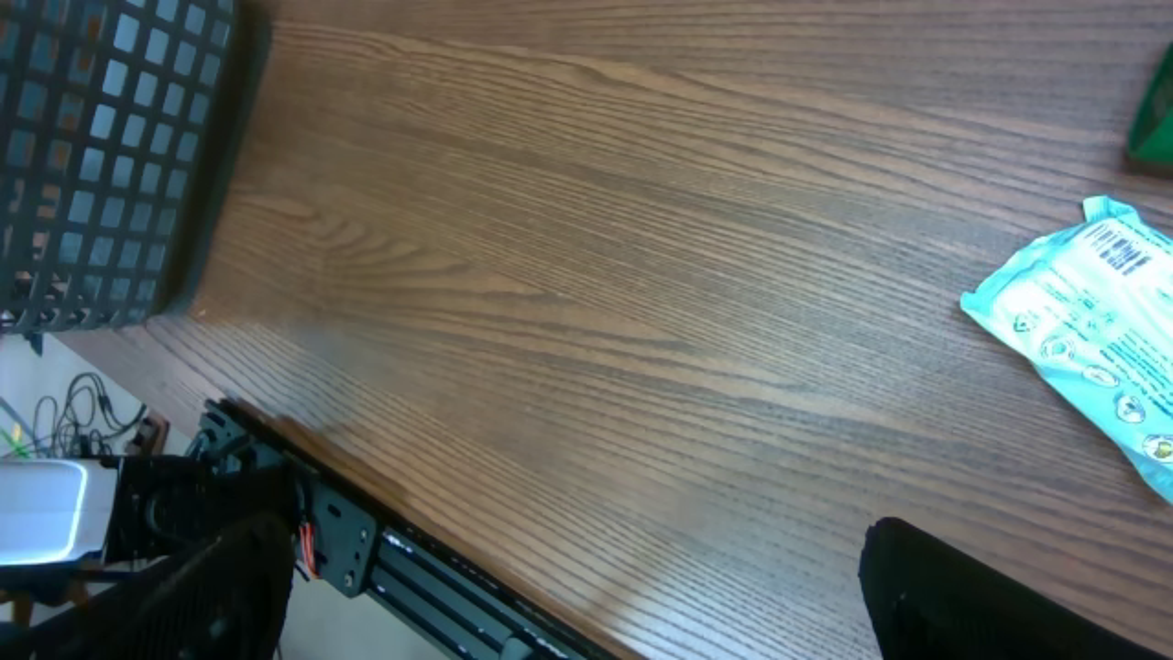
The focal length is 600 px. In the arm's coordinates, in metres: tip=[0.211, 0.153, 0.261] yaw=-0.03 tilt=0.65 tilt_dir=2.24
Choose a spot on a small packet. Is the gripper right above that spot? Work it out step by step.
Small packet: at (1073, 303)
Where the gripper would land: (790, 414)
Gap right in the image ≈ 0.123 m
Gap up in the image ≈ 0.057 m
Image right, in the arm's axes = (cos(yaw), sin(yaw)) = (cos(-0.03), sin(-0.03)) = (1.000, -0.030)
Image up, in the arm's axes = (-sin(yaw), cos(yaw)) = (0.030, 1.000)
Move = gap right × image right + gap up × image up = 0.123 × (1.000, -0.030) + 0.057 × (0.030, 1.000) = (0.125, 0.053) m
New position = tip + move = (0.211, 0.153) + (0.125, 0.053) = (0.336, 0.206) m
Length of the move = √(0.125² + 0.053²) = 0.136 m
Lined up (within 0.02 m)? 0.136 ≥ 0.02, so no
